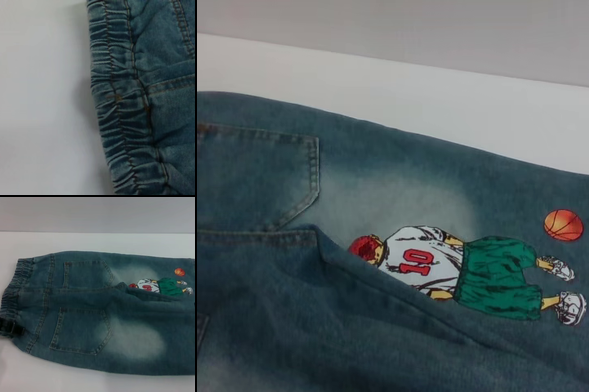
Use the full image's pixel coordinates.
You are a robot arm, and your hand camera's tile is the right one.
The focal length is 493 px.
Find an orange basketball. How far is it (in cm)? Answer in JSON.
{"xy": [563, 224], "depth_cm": 35.3}
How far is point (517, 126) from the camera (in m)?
0.42
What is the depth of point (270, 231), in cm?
35.6
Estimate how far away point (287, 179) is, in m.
0.39
